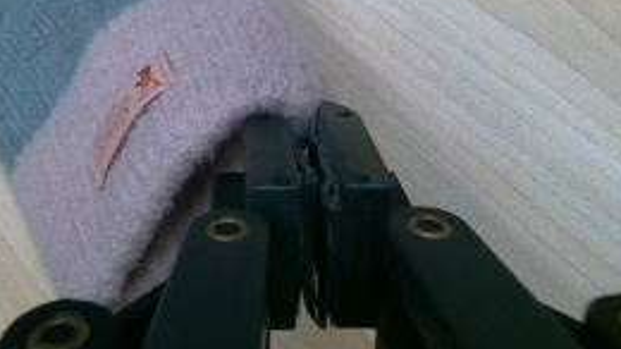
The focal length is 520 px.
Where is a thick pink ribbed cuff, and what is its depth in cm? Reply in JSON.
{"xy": [249, 41], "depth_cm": 11.7}
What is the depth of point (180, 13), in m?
0.135
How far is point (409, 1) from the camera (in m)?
0.162
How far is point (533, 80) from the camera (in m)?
0.152
